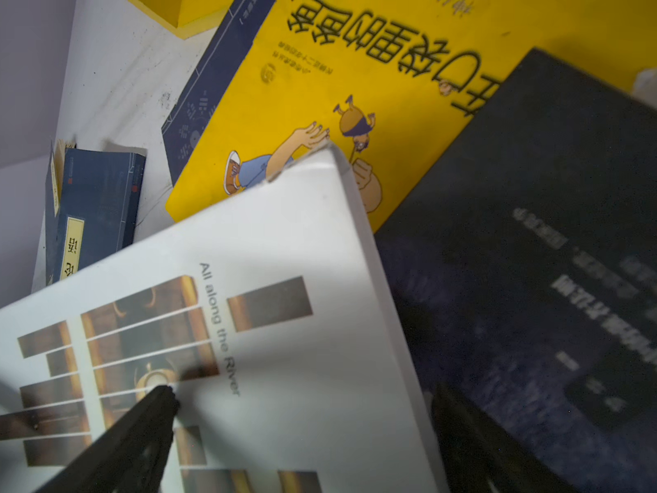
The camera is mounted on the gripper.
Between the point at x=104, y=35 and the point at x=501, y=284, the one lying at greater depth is the point at x=104, y=35.
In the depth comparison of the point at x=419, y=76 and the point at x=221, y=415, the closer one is the point at x=221, y=415.
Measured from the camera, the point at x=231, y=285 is 8.2 cm away.
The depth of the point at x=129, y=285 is 9.2 cm.
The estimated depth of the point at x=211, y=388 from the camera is 8.8 cm.
